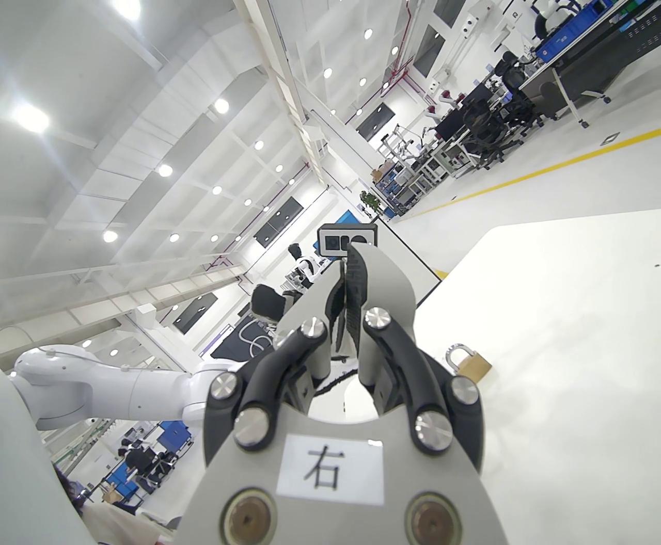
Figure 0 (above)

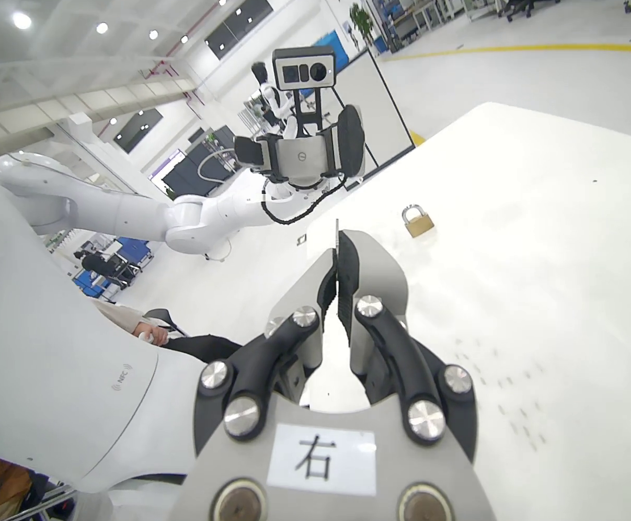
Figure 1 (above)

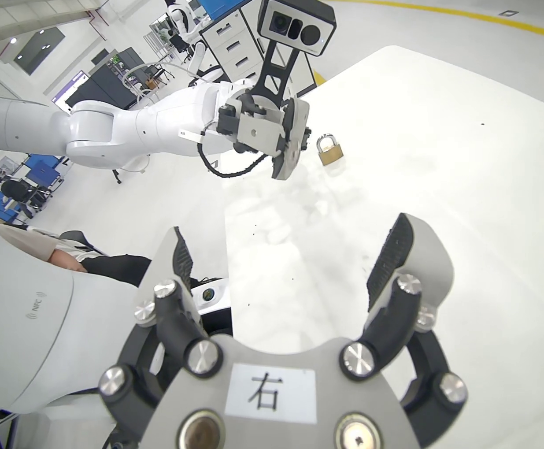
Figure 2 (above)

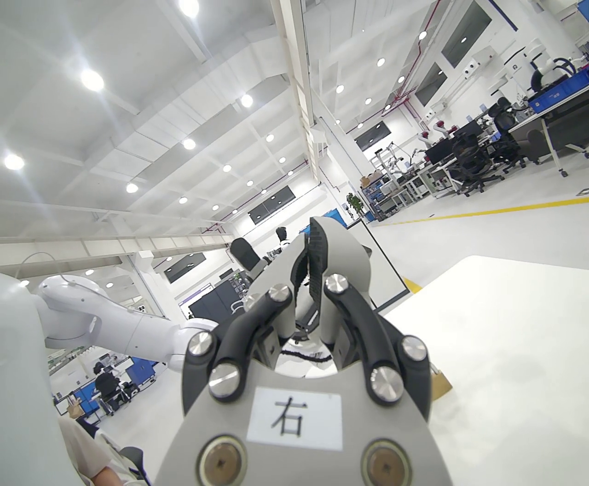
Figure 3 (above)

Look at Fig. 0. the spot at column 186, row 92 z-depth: 2.8 m.
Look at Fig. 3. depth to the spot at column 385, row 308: 2.3 m.
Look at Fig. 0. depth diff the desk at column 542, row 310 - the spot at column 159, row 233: -4.2 m.
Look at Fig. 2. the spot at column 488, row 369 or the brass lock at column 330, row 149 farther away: The brass lock at column 330, row 149.
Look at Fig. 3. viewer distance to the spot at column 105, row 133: 2.8 m.
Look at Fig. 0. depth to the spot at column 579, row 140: 2.2 m.
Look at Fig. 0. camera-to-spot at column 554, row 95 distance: 2.8 m.
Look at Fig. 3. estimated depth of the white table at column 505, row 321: 0.4 m.
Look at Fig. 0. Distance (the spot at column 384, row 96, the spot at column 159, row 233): 6.2 m.
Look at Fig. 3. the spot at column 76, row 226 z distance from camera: 3.8 m.
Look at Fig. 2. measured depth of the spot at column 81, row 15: 3.8 m.
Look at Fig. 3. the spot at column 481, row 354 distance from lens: 0.3 m.
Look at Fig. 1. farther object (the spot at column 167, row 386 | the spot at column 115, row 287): The spot at column 115, row 287.
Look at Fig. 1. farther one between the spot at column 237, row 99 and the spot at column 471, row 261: The spot at column 237, row 99.
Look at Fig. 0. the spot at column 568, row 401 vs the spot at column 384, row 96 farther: The spot at column 384, row 96.
